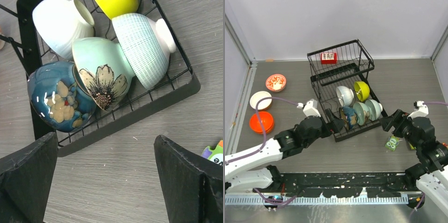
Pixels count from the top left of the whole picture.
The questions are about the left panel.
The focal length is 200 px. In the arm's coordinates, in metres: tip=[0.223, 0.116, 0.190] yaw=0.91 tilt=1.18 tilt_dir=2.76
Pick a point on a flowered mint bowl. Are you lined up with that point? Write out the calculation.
Flowered mint bowl: pixel (101, 74)
Going straight down, the gripper lands at: (176, 148)
Error right in the image ≈ -0.056 m
Error up in the image ≈ 0.090 m
Image right, in the arm's axes = (cos(yaw), sin(yaw)) = (cos(0.91), sin(0.91)) = (0.614, 0.790)
Image up, in the arm's axes = (-sin(yaw), cos(yaw)) = (-0.790, 0.614)
Move = error right * image right + error up * image up = -0.056 * (0.614, 0.790) + 0.090 * (-0.790, 0.614) = (-0.105, 0.011) m
Target = tip + move = (0.223, 0.116) + (-0.105, 0.011) = (0.118, 0.127) m
Length of the move = sqrt((-0.105)^2 + 0.011^2) = 0.106 m
Lined up (within 0.02 m)? 0.106 >= 0.02, so no
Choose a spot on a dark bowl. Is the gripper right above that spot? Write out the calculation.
Dark bowl: pixel (59, 99)
Going straight down, the gripper lands at: (176, 148)
Error right in the image ≈ -0.125 m
Error up in the image ≈ 0.068 m
Image right, in the arm's axes = (cos(yaw), sin(yaw)) = (cos(0.91), sin(0.91)) = (0.614, 0.790)
Image up, in the arm's axes = (-sin(yaw), cos(yaw)) = (-0.790, 0.614)
Move = error right * image right + error up * image up = -0.125 * (0.614, 0.790) + 0.068 * (-0.790, 0.614) = (-0.130, -0.057) m
Target = tip + move = (0.223, 0.116) + (-0.130, -0.057) = (0.093, 0.059) m
Length of the move = sqrt((-0.130)^2 + (-0.057)^2) = 0.142 m
Lined up (within 0.02 m)? 0.142 >= 0.02, so no
